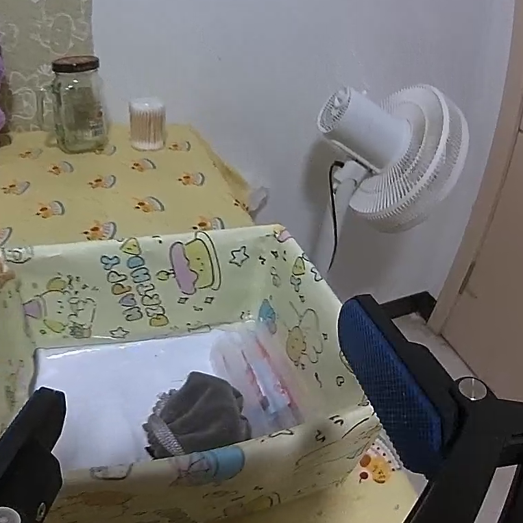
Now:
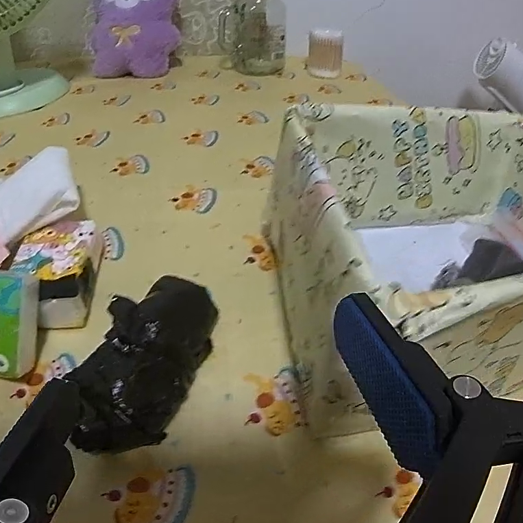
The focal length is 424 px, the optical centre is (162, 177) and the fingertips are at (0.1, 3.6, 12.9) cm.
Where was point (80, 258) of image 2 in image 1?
out of view
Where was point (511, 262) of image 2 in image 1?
[212, 405]
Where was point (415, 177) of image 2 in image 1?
[142, 301]
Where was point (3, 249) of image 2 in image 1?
out of view
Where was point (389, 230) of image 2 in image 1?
[128, 346]
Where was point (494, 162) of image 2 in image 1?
[245, 275]
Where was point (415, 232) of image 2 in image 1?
[160, 345]
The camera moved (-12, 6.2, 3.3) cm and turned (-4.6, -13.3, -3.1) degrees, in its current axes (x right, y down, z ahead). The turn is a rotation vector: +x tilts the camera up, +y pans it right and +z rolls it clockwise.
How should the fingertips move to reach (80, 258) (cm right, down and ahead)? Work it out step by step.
In image 1: out of view, so can't triangulate
Estimated depth ~ 24.6 cm
Right of the camera ~ -4.9 cm
Down from the camera ~ 4.8 cm
From the fingertips = (right, down, depth) - fingertips = (-4.9, 4.8, 24.6) - (0.1, 3.6, 12.9) = (-5.0, 1.2, 11.7) cm
Would the fingertips close on that exact spot? no
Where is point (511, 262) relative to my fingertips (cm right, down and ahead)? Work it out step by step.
In image 1: (212, 405)
Lens distortion: too large to triangulate
Estimated depth ~ 16.6 cm
Right of the camera ~ 18.7 cm
Down from the camera ~ 4.6 cm
From the fingertips = (right, down, depth) - fingertips = (18.7, 4.6, 16.6) - (0.1, 3.6, 12.9) = (18.6, 1.0, 3.7) cm
Would the fingertips close on that exact spot? no
